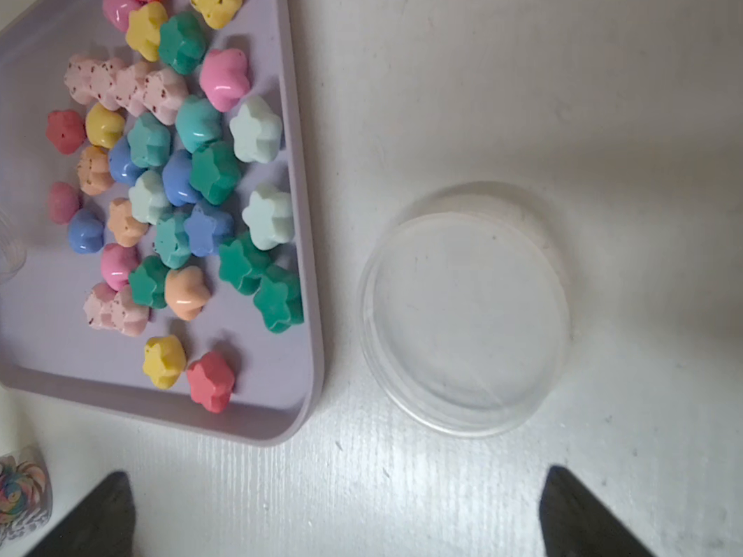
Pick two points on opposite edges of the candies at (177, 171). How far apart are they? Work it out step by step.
Actual size ≈ 2.3 cm
Edges: (173, 153), (185, 204)
Size in pixels = √((185 - 173)² + (204 - 153)²) = 52 px
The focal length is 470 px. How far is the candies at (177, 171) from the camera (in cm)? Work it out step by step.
Distance = focal length · actual size / size in pixels = 470 · 2.3 / 52 = 20.8 cm
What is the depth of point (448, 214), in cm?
15.3
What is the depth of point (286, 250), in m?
0.191
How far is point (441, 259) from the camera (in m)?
0.157
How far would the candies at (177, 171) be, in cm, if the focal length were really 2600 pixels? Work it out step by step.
Distance = focal length · actual size / size in pixels = 2600 · 2.3 / 52 = 115.0 cm
